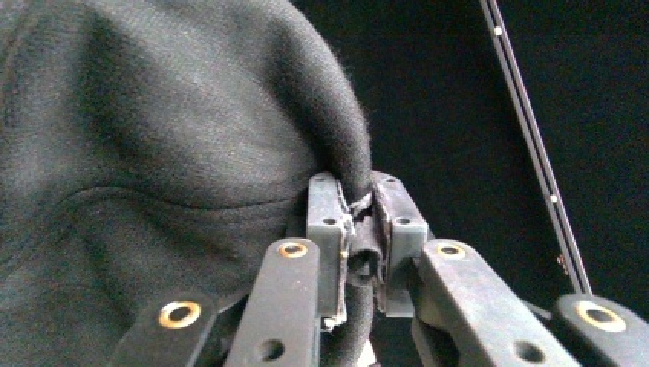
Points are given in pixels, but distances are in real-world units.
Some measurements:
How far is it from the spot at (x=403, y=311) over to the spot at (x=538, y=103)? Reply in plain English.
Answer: About 118.0 centimeters, straight-line.
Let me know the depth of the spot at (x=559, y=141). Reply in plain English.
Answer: I'd say 102.6 centimeters.
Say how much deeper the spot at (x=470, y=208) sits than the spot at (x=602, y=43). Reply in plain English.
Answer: 25.7 centimeters more distance.
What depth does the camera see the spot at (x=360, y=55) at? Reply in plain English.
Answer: 124.6 centimeters or so.
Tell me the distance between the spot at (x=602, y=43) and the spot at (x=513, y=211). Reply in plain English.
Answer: Somewhere around 55.0 centimeters.
